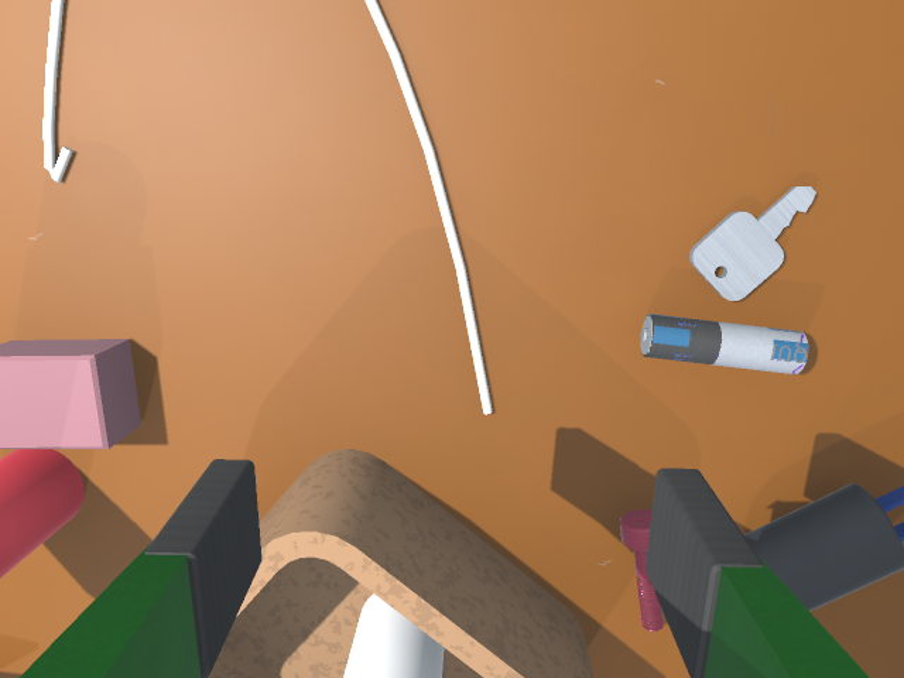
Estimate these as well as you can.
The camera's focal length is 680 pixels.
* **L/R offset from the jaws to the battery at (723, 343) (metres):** right: 0.085
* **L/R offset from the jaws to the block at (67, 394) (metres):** left: 0.125
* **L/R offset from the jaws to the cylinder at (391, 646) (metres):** left: 0.021
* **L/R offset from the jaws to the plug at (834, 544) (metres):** right: 0.124
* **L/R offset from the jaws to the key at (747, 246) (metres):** right: 0.094
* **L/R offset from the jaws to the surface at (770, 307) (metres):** right: 0.104
